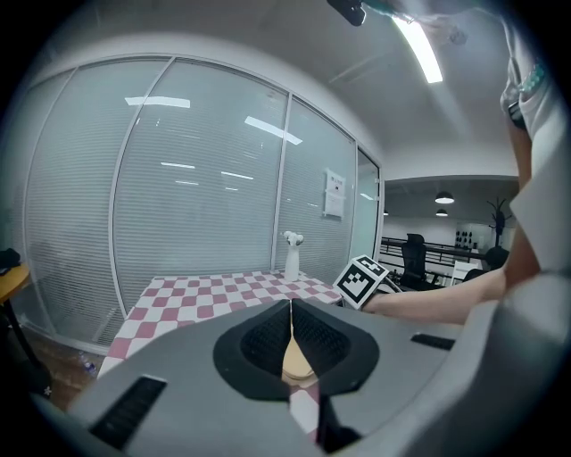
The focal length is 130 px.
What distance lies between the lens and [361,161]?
1.74 metres

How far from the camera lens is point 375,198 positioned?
2055mm

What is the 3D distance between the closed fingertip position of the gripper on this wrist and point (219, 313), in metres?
0.50

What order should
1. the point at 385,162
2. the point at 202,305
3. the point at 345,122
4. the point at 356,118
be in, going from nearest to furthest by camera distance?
the point at 202,305 → the point at 345,122 → the point at 356,118 → the point at 385,162

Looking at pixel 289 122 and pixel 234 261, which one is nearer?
pixel 234 261

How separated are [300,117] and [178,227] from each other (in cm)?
136.5

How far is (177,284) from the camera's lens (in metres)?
0.57

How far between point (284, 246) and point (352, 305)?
891mm

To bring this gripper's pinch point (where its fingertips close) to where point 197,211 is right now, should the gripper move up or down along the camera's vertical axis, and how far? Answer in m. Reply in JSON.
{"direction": "up", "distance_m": 0.161}

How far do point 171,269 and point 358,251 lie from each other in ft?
6.87

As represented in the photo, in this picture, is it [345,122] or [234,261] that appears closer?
[234,261]

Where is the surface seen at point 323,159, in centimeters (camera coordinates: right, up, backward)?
(37.3, 71.6, -125.1)

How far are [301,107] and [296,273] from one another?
4.968ft

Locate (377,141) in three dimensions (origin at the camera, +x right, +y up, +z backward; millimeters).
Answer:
(1702, 1651, -1961)

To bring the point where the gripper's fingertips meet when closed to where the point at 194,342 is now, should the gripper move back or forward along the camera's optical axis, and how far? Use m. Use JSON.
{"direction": "back", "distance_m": 0.056}

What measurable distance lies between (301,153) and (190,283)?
1263 millimetres

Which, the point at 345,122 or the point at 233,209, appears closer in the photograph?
the point at 233,209

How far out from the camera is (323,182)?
49.95 inches

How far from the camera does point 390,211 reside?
490.6cm

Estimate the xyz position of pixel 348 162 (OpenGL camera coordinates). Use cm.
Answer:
(76.8, 84.4, -148.7)

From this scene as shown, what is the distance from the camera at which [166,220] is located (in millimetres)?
632

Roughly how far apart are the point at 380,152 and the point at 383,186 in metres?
0.67

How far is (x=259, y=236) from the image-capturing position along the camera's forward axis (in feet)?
3.15

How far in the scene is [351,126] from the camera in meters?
1.52

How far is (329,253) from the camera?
1.40 meters

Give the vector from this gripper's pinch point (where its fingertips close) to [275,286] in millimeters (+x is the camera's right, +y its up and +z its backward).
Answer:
(-73, -275, -623)

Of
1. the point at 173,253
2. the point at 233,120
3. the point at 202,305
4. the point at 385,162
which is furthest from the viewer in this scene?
the point at 385,162
